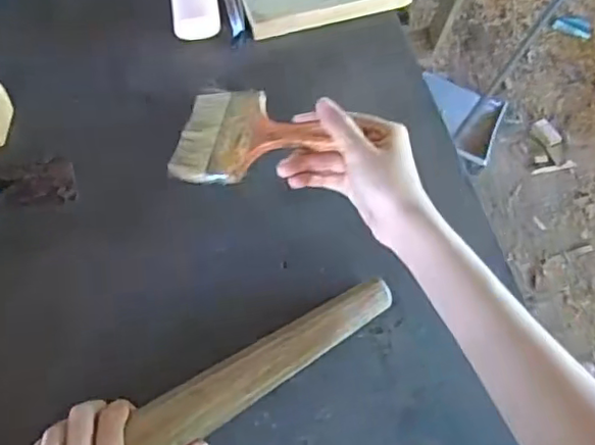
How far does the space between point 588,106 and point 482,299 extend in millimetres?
1356

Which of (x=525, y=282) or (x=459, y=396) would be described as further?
(x=525, y=282)

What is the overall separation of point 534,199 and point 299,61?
1.023m

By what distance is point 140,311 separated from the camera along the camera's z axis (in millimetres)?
488

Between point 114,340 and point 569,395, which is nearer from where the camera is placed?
point 569,395

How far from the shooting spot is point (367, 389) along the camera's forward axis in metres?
0.476

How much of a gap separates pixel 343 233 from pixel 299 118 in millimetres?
105

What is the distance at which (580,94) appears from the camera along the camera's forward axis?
1.585 m

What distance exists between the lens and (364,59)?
597 millimetres

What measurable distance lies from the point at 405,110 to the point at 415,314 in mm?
199

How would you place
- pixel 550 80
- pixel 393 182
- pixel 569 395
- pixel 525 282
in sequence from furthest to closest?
1. pixel 550 80
2. pixel 525 282
3. pixel 393 182
4. pixel 569 395

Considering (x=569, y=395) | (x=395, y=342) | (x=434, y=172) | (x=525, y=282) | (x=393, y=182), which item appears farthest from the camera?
(x=525, y=282)

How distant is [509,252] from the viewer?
4.506ft

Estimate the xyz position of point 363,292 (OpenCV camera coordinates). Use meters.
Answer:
(0.051, 0.054, 0.473)

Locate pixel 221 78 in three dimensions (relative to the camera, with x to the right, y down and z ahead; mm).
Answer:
(-73, -140, 581)

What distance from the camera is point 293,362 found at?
446 millimetres

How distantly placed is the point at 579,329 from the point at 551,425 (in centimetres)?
104.9

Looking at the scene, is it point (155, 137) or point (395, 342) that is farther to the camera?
point (155, 137)

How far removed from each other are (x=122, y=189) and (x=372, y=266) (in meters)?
0.227

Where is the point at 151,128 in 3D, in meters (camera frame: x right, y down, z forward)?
(-0.137, -0.089, 0.562)

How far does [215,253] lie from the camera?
0.512m

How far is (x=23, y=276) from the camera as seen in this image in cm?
49.0

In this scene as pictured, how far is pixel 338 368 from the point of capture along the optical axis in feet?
1.572
